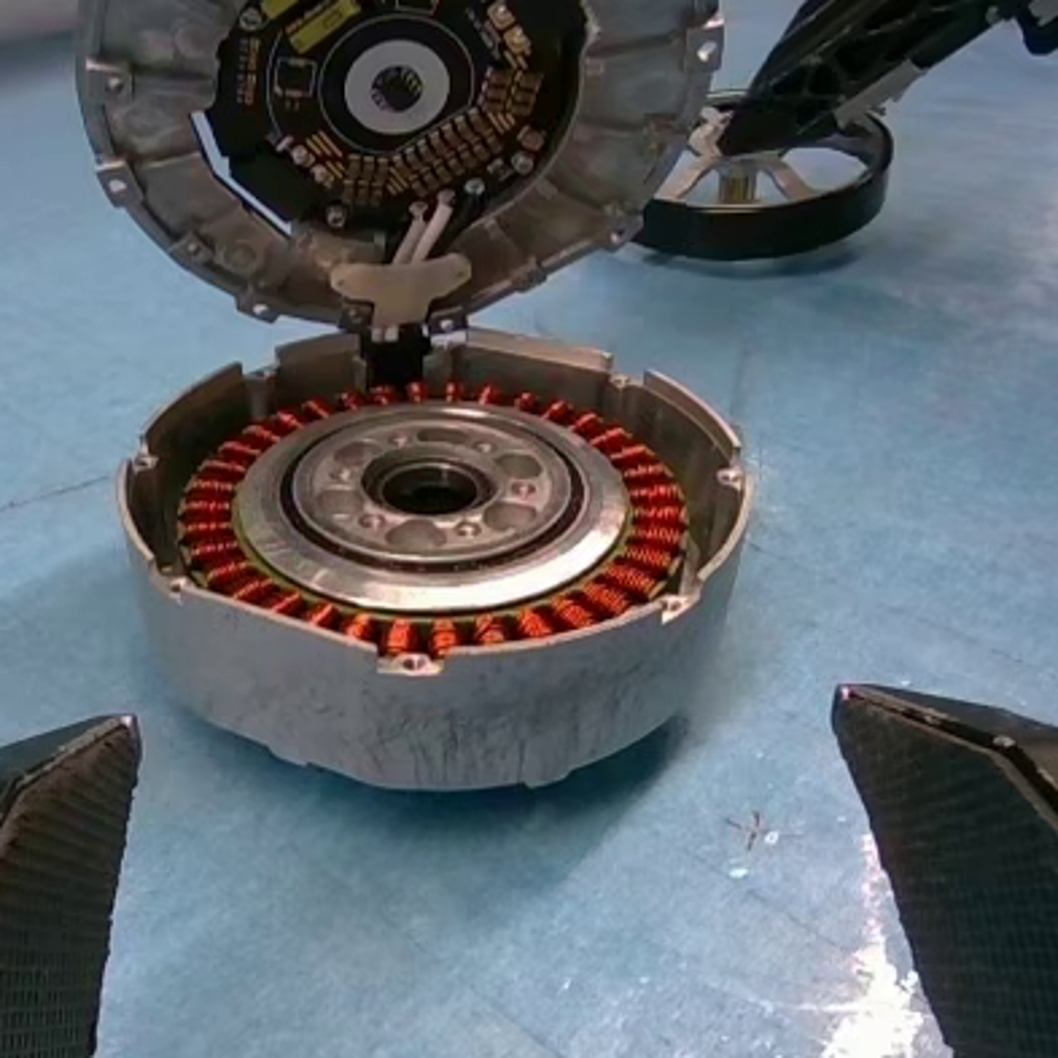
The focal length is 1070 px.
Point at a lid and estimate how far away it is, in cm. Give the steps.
Location: (375, 135)
Edge pixels: (90, 134), (687, 134)
Apparent size = 687 - 90 = 597 px
Real size ≈ 9.2 cm
Distance = focal length * real size / apparent size = 1070 * 9.2 / 597 = 16.5 cm
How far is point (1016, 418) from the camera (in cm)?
23.7
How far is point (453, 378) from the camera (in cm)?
19.3
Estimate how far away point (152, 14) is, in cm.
14.9
